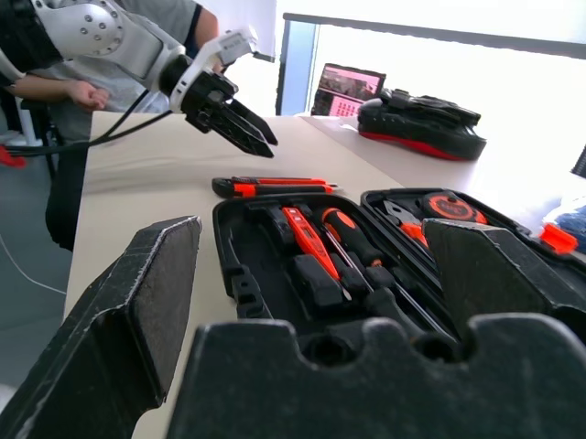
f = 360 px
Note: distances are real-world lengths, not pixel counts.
Give me the direct distance from the spot at pixel x=246, y=182 to the spot at pixel x=258, y=169. Answer in a sentence.
I'd say 8 cm.

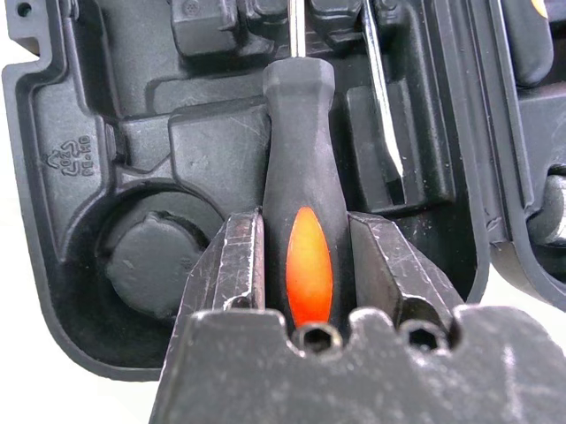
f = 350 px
Give me the direct distance from the spot at pixel x=264, y=26 to the spot at pixel x=74, y=79. Answer in a sentence.
I'd say 6 cm.

